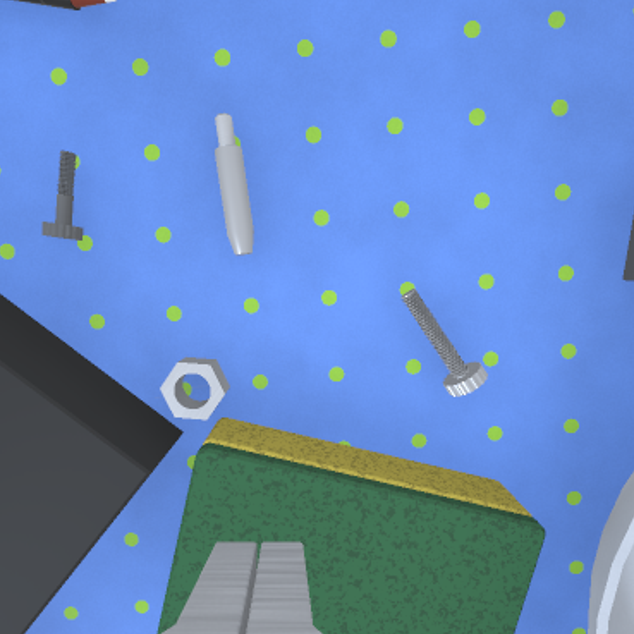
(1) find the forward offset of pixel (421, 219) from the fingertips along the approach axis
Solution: 5cm
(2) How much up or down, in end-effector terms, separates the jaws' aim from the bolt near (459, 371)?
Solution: Up by 4cm
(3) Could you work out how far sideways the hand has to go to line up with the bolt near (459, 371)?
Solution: Right by 6cm
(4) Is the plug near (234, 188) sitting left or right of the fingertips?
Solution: Left
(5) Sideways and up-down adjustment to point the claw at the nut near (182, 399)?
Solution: Left by 3cm / up by 3cm
